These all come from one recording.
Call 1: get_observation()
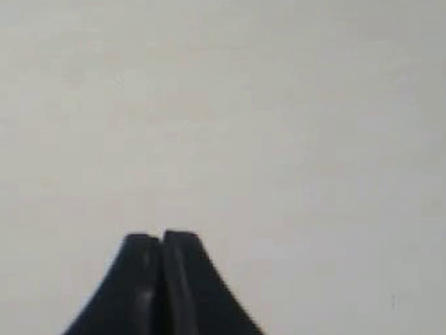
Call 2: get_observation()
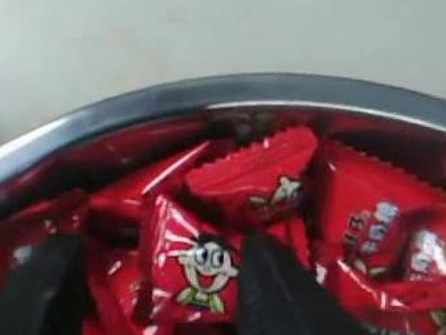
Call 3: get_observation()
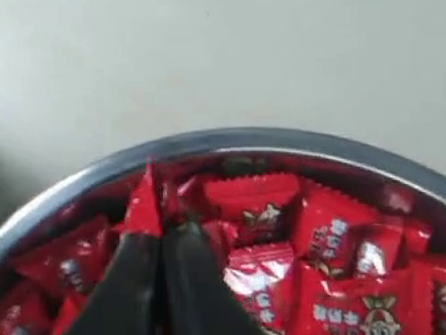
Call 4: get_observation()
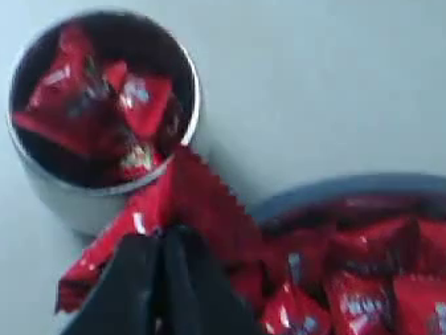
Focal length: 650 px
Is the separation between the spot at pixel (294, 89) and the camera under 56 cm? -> Yes.
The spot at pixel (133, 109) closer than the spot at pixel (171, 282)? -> No.
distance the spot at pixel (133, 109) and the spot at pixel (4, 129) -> Best guess: 9.2 cm.
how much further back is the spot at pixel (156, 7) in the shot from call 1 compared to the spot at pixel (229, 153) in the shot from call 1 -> I'd say 13.8 cm.
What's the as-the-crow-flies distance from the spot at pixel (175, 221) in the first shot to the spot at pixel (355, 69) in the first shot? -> Just about 19.1 cm.
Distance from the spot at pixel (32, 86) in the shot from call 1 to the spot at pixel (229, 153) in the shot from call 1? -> The distance is about 15.7 cm.
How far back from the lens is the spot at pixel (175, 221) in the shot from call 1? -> 36.2 cm or so.
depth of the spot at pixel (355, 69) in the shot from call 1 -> The camera is 47.1 cm from the spot at pixel (355, 69) in the shot from call 1.
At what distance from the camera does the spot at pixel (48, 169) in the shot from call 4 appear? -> I'd estimate 21.8 cm.
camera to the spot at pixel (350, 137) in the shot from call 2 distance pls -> Somewhere near 15.2 cm.
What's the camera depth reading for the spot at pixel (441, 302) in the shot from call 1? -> Its depth is about 32.7 cm.
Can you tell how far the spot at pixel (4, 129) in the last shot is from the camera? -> 28.8 cm or so.
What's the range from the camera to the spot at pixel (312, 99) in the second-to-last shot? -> Estimated at 24.4 cm.
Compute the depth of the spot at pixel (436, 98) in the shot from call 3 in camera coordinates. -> Approximately 24.5 cm.
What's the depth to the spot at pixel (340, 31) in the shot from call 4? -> The depth is 31.1 cm.
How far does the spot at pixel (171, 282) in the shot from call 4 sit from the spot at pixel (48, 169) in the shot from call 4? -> Around 13.2 cm.
